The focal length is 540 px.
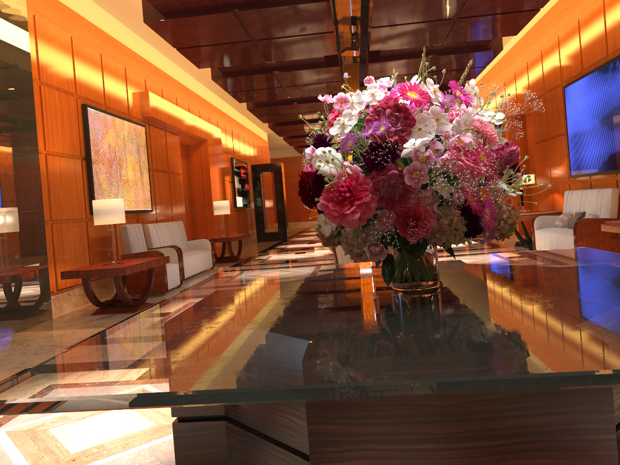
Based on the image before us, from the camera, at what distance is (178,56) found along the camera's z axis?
1059cm

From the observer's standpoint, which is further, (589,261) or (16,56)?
(16,56)

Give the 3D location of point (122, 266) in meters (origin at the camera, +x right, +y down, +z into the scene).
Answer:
(-1.98, 0.59, 5.67)

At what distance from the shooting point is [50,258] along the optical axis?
604 cm

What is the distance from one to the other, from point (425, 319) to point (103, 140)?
7.10 m

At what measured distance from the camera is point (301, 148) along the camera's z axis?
2064cm

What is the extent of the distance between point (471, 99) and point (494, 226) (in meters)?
0.35

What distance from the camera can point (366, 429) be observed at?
36.8 inches

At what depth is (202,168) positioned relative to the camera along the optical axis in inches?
489

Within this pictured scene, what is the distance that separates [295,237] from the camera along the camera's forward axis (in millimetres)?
18205

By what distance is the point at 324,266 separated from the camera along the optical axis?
2.35 meters

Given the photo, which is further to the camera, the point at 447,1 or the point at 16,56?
the point at 447,1

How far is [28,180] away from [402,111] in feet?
17.6

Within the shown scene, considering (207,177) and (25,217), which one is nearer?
(25,217)

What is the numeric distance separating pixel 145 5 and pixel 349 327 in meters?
6.01

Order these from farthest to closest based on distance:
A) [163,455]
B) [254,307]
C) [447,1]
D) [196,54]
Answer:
[196,54]
[447,1]
[163,455]
[254,307]

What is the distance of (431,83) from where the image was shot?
141cm

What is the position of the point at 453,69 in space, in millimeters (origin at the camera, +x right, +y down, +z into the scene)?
(2617, -2578, 9803)

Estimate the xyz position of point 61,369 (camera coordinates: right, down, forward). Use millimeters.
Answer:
(-463, 295, 1000)

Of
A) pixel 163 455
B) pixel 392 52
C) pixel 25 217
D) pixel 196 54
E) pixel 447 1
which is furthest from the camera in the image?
pixel 392 52

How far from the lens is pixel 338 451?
0.94m

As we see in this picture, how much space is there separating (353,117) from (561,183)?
8.76 metres

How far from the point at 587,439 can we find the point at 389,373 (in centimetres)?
38
